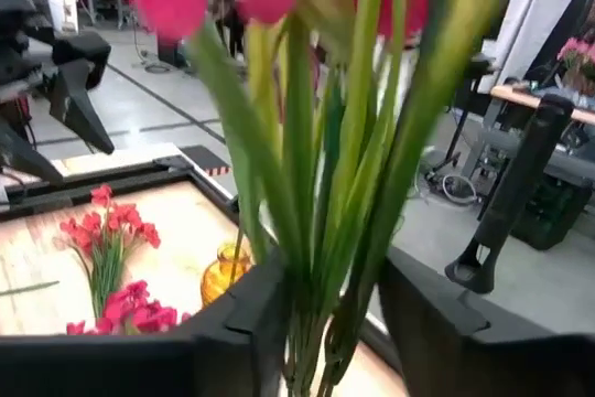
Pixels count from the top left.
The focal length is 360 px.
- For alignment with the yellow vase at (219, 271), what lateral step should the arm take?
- Left 9.7 cm
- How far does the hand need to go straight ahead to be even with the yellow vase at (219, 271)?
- Approximately 22.5 cm
